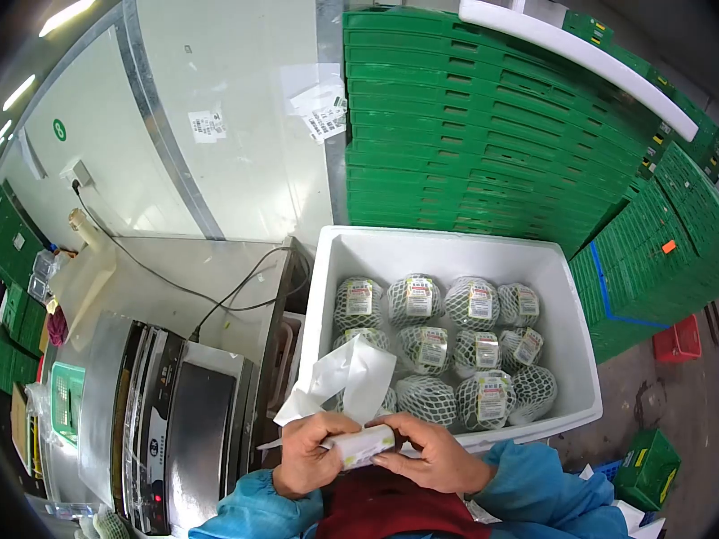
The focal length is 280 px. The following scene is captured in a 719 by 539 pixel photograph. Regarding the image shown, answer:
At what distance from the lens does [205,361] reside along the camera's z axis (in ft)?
1.596

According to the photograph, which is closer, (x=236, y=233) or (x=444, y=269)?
(x=444, y=269)

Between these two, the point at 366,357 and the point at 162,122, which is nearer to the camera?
the point at 366,357

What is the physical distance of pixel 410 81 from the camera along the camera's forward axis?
334mm

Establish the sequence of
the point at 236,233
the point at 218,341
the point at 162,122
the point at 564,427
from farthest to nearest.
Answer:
the point at 236,233, the point at 218,341, the point at 162,122, the point at 564,427

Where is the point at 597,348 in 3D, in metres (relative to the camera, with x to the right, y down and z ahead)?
(1.166, 0.402, 0.940)

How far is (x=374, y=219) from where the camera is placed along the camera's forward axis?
0.583 m

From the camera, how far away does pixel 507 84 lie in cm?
29.9

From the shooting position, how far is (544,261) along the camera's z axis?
0.547 metres

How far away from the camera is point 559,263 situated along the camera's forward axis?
1.657ft

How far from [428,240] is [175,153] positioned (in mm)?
616

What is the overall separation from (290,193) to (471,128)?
412mm

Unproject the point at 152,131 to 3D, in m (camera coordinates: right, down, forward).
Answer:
(-0.491, -0.317, 0.444)

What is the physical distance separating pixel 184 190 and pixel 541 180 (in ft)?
2.780

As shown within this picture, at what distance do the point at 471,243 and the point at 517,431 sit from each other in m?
0.388

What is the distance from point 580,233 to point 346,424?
0.662m

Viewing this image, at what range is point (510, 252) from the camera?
1.863ft

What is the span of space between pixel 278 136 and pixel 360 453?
51.7cm

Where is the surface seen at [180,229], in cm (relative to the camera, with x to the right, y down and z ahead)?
(-59.4, -13.0, 76.7)

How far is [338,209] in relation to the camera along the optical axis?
615 mm

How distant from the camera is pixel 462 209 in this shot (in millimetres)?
530

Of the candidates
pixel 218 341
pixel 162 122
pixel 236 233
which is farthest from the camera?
pixel 236 233

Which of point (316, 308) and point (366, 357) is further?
point (316, 308)
